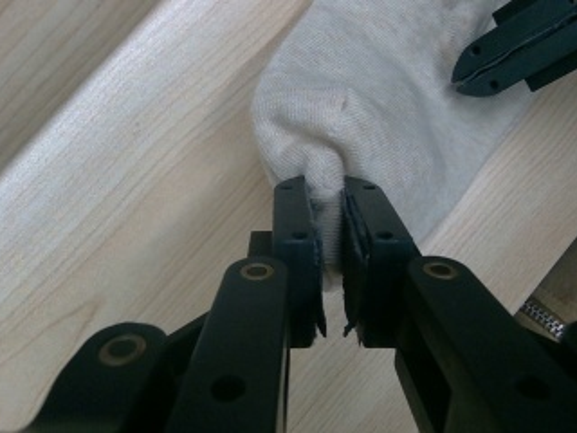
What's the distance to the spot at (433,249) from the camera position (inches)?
Approximately 6in.
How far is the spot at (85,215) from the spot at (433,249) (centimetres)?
Roughly 13cm.
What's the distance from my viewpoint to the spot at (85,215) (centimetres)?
It's roughly 13cm from the lens.
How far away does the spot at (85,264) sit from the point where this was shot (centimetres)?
Approximately 13cm.
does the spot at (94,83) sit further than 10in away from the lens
Nope.
